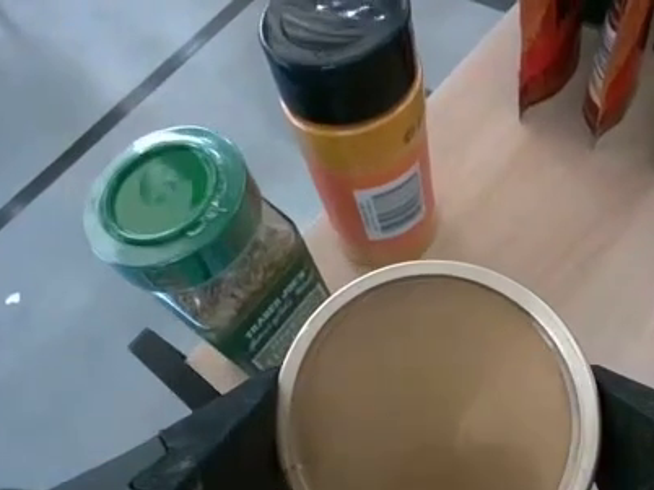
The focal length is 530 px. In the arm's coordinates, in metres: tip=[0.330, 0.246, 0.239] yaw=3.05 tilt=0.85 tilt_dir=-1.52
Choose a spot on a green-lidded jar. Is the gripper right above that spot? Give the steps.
Green-lidded jar: pixel (187, 228)
Where the gripper would land: (426, 388)
Gap right in the picture ≈ -0.056 m
Gap up in the picture ≈ 0.040 m
Picture right, in the arm's axes = (cos(yaw), sin(yaw)) = (cos(3.05), sin(3.05)) = (-0.996, 0.091)
Picture up, in the arm's axes = (-sin(yaw), cos(yaw)) = (-0.091, -0.996)
Move = gap right * picture right + gap up * picture up = -0.056 * (-0.996, 0.091) + 0.040 * (-0.091, -0.996) = (0.052, -0.045) m
Target = tip + move = (0.330, 0.246) + (0.052, -0.045) = (0.382, 0.201) m
Length of the move = sqrt(0.052^2 + (-0.045)^2) = 0.069 m
Lined up (within 0.02 m)? 0.069 >= 0.02, so no
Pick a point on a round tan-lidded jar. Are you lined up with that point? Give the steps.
Round tan-lidded jar: pixel (427, 406)
Where the gripper would land: (426, 388)
Gap right in the picture ≈ 0.001 m
Gap up in the picture ≈ -0.006 m
Picture right, in the arm's axes = (cos(yaw), sin(yaw)) = (cos(3.05), sin(3.05)) = (-0.996, 0.091)
Picture up, in the arm's axes = (-sin(yaw), cos(yaw)) = (-0.091, -0.996)
Move = gap right * picture right + gap up * picture up = 0.001 * (-0.996, 0.091) + (-0.006) * (-0.091, -0.996) = (0.000, 0.006) m
Target = tip + move = (0.330, 0.246) + (0.000, 0.006) = (0.330, 0.252) m
Length of the move = sqrt(0.000^2 + 0.006^2) = 0.006 m
Lined up (within 0.02 m)? 0.006 < 0.02, so yes
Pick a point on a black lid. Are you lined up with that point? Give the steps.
Black lid: pixel (339, 62)
Where the gripper would land: (426, 388)
Gap right in the picture ≈ -0.018 m
Gap up in the picture ≈ 0.088 m
Picture right, in the arm's axes = (cos(yaw), sin(yaw)) = (cos(3.05), sin(3.05)) = (-0.996, 0.091)
Picture up, in the arm's axes = (-sin(yaw), cos(yaw)) = (-0.091, -0.996)
Move = gap right * picture right + gap up * picture up = -0.018 * (-0.996, 0.091) + 0.088 * (-0.091, -0.996) = (0.010, -0.089) m
Target = tip + move = (0.330, 0.246) + (0.010, -0.089) = (0.340, 0.157) m
Length of the move = sqrt(0.010^2 + (-0.089)^2) = 0.090 m
Lined up (within 0.02 m)? 0.090 >= 0.02, so no
